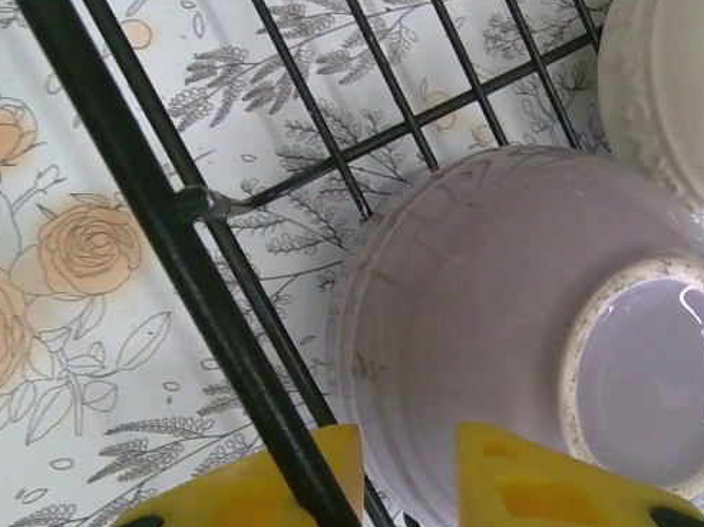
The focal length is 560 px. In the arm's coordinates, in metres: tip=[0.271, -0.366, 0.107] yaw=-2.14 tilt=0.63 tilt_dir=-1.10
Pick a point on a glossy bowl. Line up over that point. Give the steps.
Glossy bowl: at (536, 295)
Spot straight below the gripper: (313, 381)
Error right in the picture ≈ 0.027 m
Error up in the picture ≈ 0.025 m
Picture right, in the arm's axes = (cos(yaw), sin(yaw)) = (cos(-2.14), sin(-2.14)) = (-0.539, -0.842)
Picture up, in the arm's axes = (-sin(yaw), cos(yaw)) = (0.842, -0.539)
Move = error right * picture right + error up * picture up = 0.027 * (-0.539, -0.842) + 0.025 * (0.842, -0.539) = (0.006, -0.036) m
Goal = tip + move = (0.271, -0.366) + (0.006, -0.036) = (0.277, -0.402) m
Distance to move = sqrt(0.006^2 + (-0.036)^2) = 0.036 m
Lined up already (within 0.02 m)? 0.036 >= 0.02, so no
